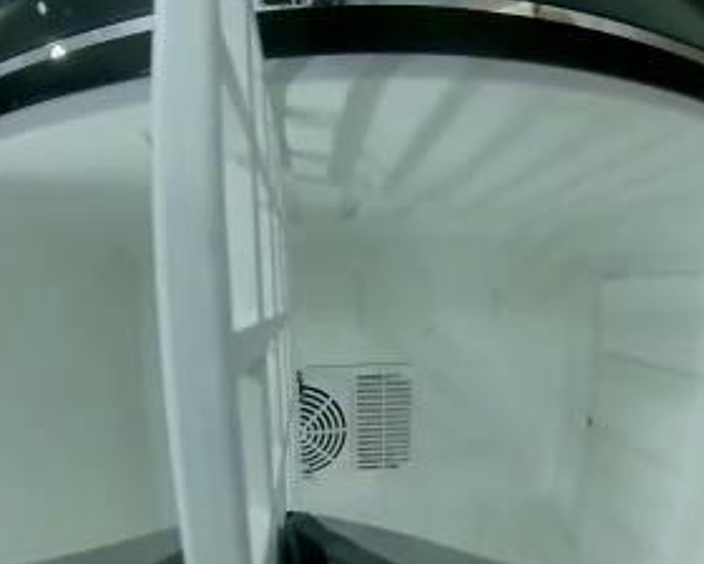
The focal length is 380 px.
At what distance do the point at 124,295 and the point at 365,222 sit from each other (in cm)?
19.6

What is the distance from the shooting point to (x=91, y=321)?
0.22 m

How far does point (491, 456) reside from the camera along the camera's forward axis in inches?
12.94

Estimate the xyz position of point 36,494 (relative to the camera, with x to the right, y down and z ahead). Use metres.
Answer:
(-0.165, 0.112, 0.139)

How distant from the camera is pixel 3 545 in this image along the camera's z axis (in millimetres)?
107

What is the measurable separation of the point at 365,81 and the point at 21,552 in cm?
25.8

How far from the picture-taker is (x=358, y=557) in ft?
0.25

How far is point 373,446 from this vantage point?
0.32 metres

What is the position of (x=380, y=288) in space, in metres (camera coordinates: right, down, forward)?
(0.024, 0.005, 0.321)

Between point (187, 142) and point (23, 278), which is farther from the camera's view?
point (23, 278)

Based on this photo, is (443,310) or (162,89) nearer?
(162,89)

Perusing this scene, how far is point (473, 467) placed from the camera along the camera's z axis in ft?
1.07

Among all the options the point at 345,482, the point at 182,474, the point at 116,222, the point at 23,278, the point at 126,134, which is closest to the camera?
the point at 182,474

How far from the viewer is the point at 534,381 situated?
334 millimetres

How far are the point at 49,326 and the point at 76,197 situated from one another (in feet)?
0.26

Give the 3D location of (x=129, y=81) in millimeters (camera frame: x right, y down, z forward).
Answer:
(-69, -68, 105)

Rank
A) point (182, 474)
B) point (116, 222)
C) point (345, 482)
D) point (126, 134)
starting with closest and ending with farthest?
point (182, 474) → point (126, 134) → point (116, 222) → point (345, 482)

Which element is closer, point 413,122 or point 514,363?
point 413,122

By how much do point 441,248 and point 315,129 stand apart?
0.676 ft

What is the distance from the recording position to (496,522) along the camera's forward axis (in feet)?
1.07

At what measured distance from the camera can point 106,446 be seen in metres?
0.22

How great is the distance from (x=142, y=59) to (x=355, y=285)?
238 mm

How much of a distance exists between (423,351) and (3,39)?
0.33 meters
